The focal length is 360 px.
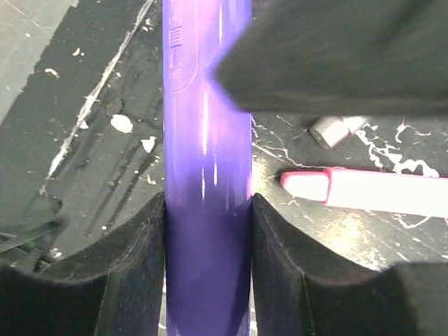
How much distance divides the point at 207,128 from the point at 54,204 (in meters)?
0.22

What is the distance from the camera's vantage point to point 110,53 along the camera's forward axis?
291mm

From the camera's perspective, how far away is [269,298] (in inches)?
3.72

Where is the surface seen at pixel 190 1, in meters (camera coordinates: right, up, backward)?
(-0.012, 0.059, -0.122)

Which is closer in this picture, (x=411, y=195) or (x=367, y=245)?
(x=411, y=195)

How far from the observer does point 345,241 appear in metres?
0.32

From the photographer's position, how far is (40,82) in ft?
0.94

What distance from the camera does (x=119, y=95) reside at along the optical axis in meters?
0.30

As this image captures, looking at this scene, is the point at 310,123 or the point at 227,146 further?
the point at 310,123

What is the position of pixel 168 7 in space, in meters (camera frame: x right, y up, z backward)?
(-0.021, 0.059, -0.128)

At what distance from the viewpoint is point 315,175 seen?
11.44 inches

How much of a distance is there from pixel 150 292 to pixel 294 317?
0.05 m

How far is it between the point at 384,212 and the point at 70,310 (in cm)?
31.9

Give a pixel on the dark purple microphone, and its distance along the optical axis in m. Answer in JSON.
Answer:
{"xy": [206, 160], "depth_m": 0.120}

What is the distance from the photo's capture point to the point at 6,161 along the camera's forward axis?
0.28 m

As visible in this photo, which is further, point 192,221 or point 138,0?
point 138,0

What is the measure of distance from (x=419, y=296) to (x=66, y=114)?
301mm

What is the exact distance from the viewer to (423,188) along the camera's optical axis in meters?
0.29
